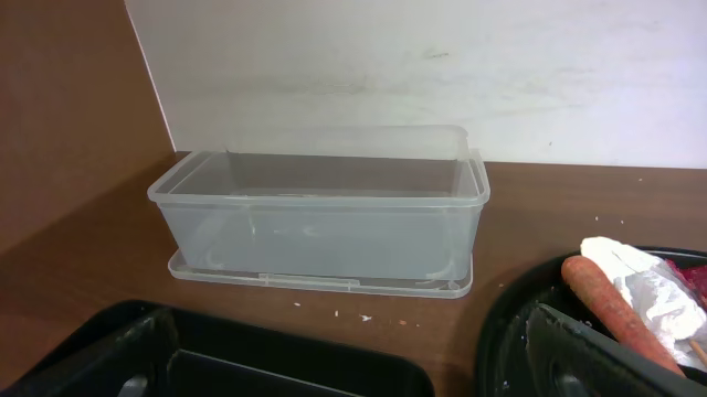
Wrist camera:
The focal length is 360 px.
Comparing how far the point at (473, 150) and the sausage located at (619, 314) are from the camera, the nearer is the sausage located at (619, 314).
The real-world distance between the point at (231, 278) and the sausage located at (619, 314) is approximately 35.2 cm.
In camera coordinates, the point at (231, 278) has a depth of 37.8 cm.
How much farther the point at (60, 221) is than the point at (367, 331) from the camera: 21.8 cm.
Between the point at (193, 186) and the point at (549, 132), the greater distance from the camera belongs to the point at (549, 132).
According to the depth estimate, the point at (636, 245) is 39.0 cm from the camera.
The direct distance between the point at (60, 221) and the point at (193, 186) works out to 29.0 cm.
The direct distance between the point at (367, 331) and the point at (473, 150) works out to 21.8 cm.
